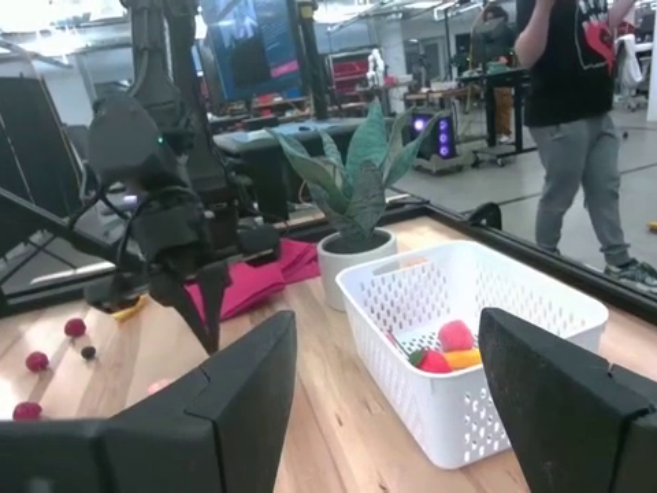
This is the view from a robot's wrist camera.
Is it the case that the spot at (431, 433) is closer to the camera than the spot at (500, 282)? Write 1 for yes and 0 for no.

1

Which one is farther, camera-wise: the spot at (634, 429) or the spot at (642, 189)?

the spot at (642, 189)

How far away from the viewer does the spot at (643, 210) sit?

around 117.2 inches

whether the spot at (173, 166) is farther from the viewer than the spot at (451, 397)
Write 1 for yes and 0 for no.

1

